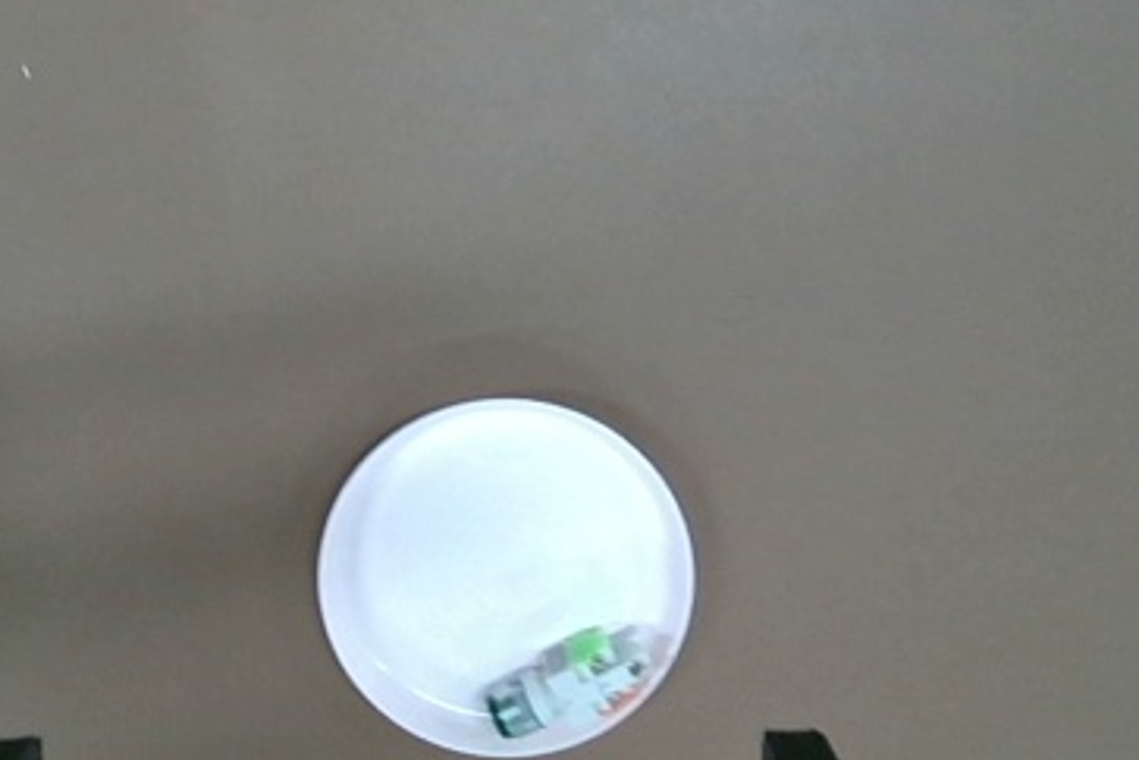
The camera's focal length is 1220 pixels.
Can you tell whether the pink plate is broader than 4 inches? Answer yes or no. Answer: Yes.
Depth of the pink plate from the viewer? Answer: 24.0 inches.
